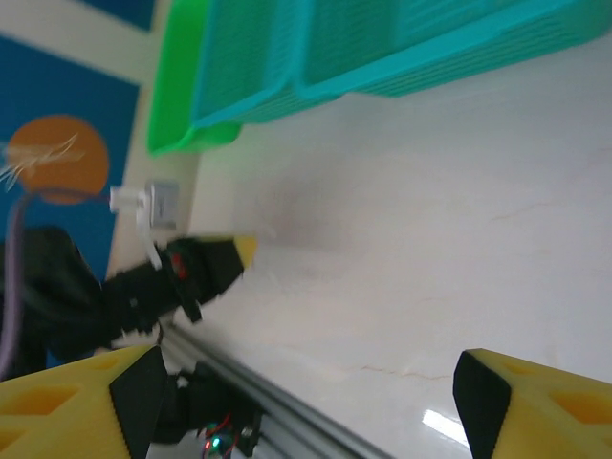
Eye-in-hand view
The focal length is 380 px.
- lens-to-point column 426, row 299 distance: 33.3 cm
- point column 128, row 58 observed depth: 75.2 cm
- lens-to-point column 23, row 94 distance: 64.6 cm
- point column 455, row 226 depth beyond point column 473, row 404: 23.8 cm
- which nearer point column 595, row 163 or point column 346, row 180: point column 595, row 163
